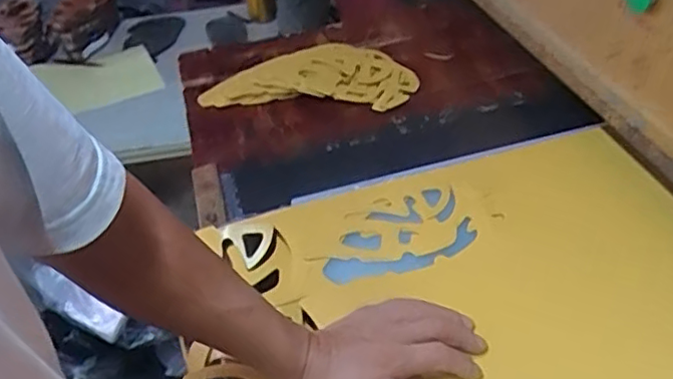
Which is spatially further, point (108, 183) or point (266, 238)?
point (266, 238)

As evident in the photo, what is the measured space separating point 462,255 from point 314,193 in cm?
19.2

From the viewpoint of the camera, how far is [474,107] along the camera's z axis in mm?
957

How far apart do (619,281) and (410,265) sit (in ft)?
0.69

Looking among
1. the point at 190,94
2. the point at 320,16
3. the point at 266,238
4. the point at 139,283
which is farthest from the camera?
the point at 320,16

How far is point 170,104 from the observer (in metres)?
1.34

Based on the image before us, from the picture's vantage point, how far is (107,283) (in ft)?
1.55

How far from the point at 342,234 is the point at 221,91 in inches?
16.51

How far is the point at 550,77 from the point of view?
2.832ft

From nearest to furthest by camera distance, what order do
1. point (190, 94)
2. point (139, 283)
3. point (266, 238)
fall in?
point (139, 283) < point (266, 238) < point (190, 94)

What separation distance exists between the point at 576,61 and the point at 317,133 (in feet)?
1.19

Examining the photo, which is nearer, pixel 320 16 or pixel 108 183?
pixel 108 183

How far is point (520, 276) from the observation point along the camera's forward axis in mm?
666

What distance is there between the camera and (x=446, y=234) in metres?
0.69

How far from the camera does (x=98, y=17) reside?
145.5cm

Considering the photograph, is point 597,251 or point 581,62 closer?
point 597,251

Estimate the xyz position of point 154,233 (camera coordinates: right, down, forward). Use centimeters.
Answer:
(-13.2, 3.2, 46.3)

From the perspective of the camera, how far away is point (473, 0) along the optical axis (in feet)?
3.50

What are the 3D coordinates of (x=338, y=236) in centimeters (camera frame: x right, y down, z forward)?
(0.2, 5.1, 70.2)

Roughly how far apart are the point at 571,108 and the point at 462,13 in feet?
1.17

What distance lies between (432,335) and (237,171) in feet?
1.33

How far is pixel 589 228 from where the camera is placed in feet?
2.24

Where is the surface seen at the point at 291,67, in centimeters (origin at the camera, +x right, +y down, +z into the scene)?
(-7.2, -19.5, 102.2)
